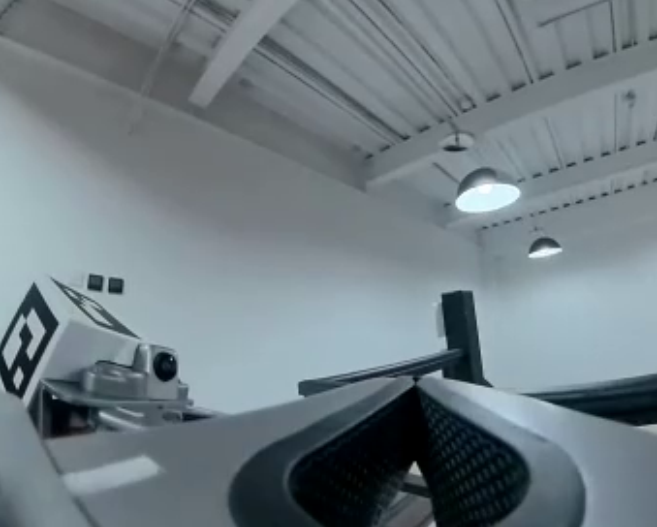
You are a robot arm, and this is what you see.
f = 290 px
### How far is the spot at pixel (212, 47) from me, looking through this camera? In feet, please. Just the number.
6.2

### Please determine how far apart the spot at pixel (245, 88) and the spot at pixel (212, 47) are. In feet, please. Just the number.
1.5

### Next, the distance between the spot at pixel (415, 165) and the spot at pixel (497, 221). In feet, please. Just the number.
11.3

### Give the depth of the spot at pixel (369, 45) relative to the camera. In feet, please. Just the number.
5.9

